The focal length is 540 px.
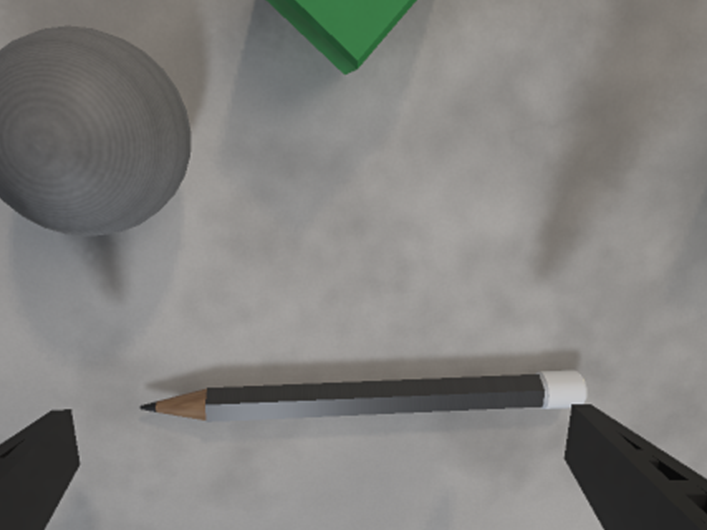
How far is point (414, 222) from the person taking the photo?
0.444 ft

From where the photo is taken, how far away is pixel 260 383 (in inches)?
5.69

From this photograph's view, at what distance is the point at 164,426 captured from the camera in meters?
0.146

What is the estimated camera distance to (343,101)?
0.410ft

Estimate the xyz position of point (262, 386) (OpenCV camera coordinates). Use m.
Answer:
(-0.024, 0.031, 0.139)

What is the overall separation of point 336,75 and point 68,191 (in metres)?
0.064

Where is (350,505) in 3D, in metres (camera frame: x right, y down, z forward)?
(-0.001, 0.071, 0.159)

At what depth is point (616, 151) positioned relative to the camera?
13.5 centimetres

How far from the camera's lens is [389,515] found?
0.531ft

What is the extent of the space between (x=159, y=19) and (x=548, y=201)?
10.1 cm

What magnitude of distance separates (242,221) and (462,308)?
61 mm

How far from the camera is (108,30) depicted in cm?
11.5

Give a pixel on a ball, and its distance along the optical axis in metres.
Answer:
[78, 131], 0.085 metres

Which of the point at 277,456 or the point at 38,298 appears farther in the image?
the point at 277,456

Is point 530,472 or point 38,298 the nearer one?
point 38,298

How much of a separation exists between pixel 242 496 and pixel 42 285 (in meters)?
0.080

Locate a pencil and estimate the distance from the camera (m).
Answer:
(378,398), 0.139 m

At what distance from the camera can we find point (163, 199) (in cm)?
10.3
